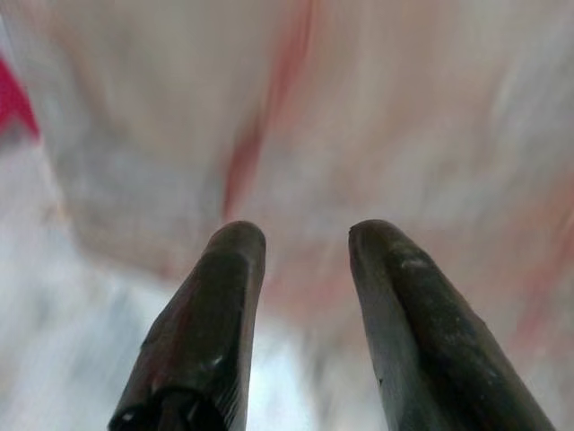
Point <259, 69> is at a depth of eighteen centimetres.
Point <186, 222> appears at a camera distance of thirty-three centimetres.
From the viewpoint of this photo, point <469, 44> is fourteen centimetres away.
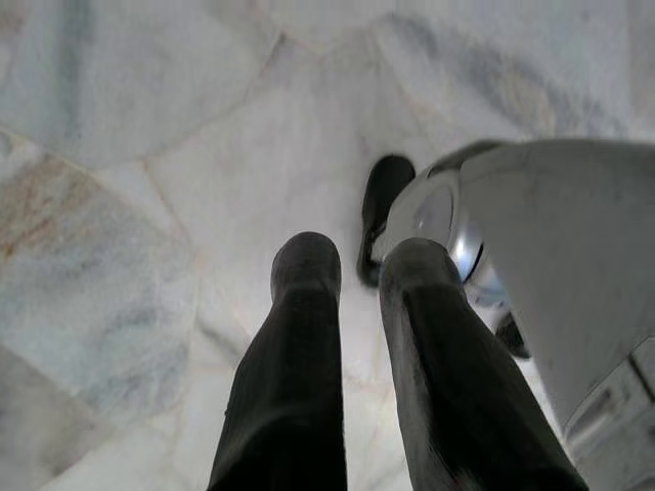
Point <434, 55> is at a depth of fifty-eight centimetres.
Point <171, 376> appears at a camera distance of sixty-seven centimetres.
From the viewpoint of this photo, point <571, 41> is fifty-eight centimetres away.
